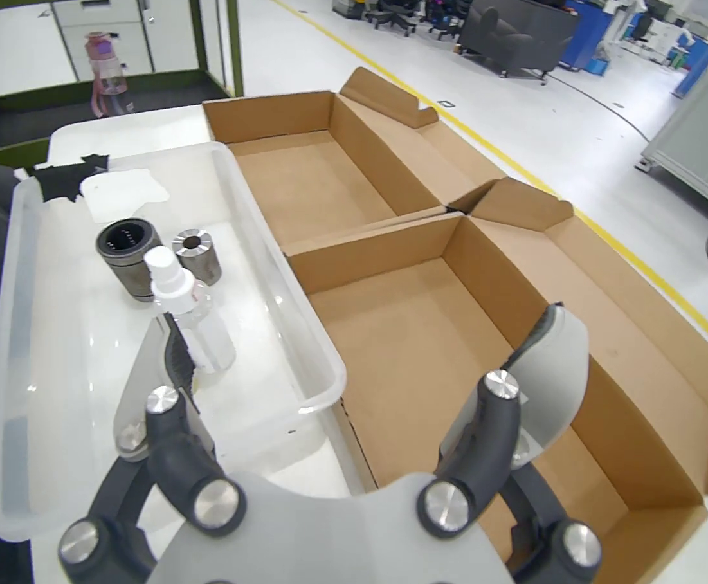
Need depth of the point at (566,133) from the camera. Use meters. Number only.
2.363

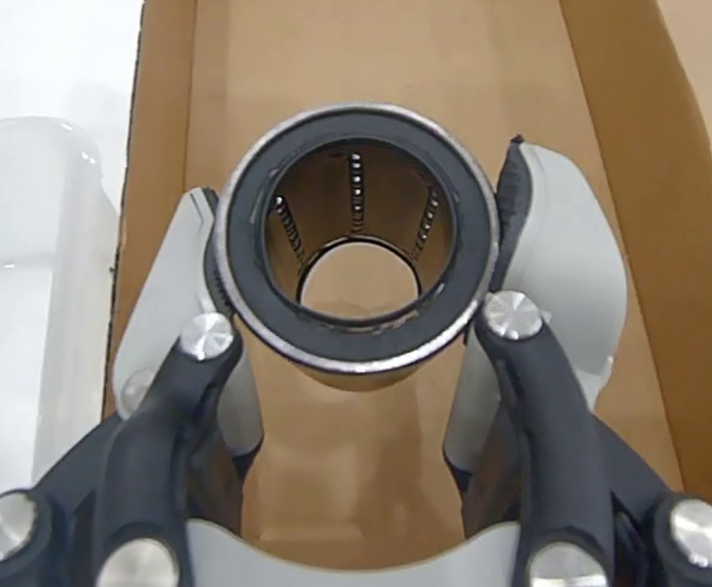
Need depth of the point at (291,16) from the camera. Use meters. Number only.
0.292

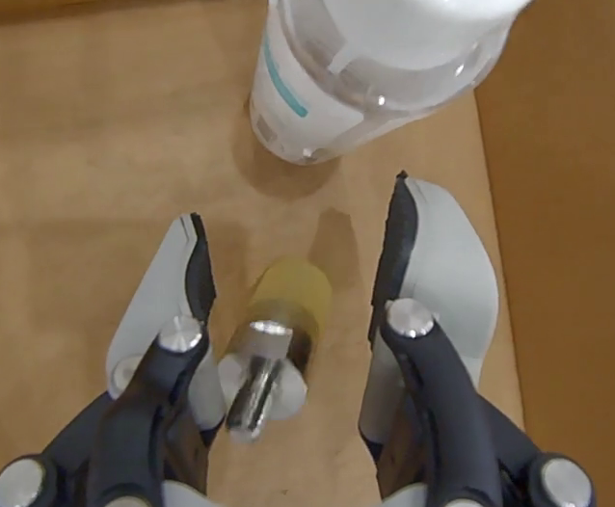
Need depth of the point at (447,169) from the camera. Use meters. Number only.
0.175

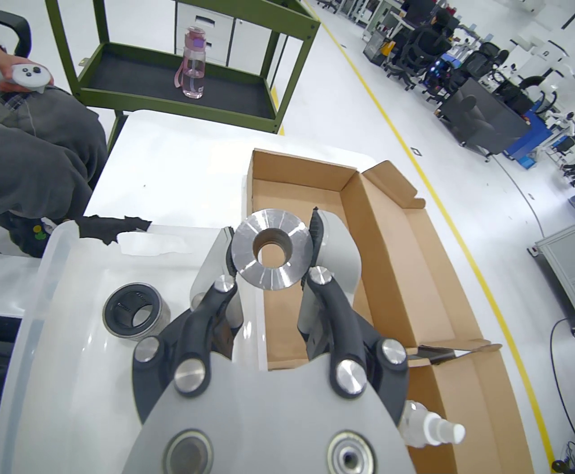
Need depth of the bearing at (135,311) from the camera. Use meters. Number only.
0.230

